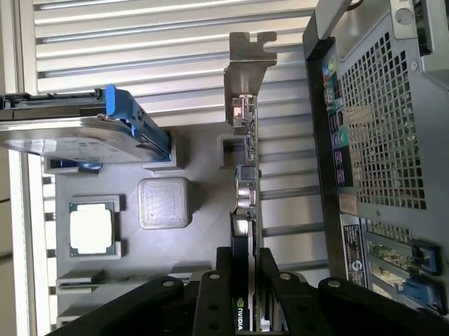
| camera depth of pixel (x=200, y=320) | 0.081 metres. |
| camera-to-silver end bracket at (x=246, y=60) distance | 0.136 metres. |
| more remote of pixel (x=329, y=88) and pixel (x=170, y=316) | Pixel (x=329, y=88). |
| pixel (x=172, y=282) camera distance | 0.109 metres. |
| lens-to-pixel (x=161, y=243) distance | 0.291 metres. |
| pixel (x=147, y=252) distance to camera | 0.291 metres. |
